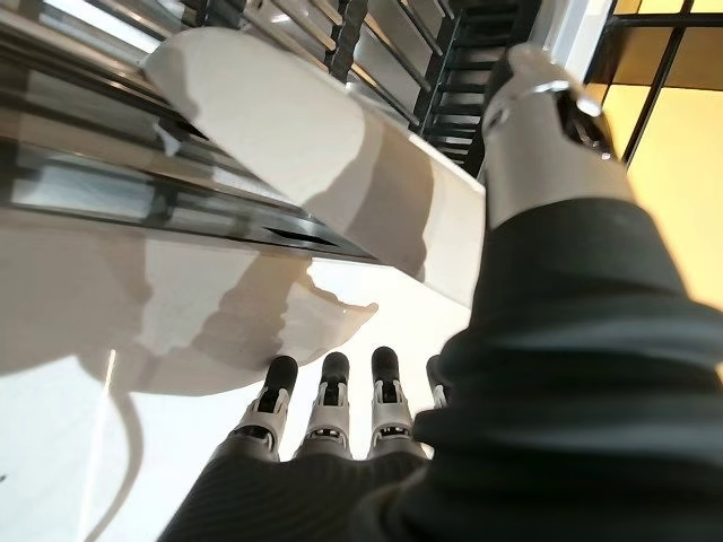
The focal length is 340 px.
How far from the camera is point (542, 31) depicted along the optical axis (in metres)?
0.30

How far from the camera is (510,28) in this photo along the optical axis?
30.0 cm

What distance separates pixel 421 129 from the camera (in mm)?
336

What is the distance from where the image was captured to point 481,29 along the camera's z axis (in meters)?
0.31

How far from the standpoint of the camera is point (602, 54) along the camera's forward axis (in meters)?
0.39

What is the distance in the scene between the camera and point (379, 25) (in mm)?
260

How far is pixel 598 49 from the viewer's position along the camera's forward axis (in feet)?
1.25
